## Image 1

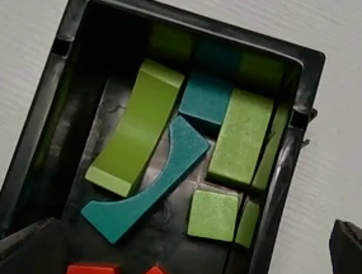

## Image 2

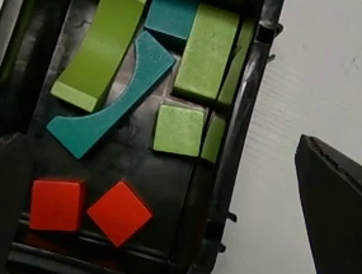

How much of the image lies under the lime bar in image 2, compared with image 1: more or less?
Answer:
More
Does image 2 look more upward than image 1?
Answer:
No
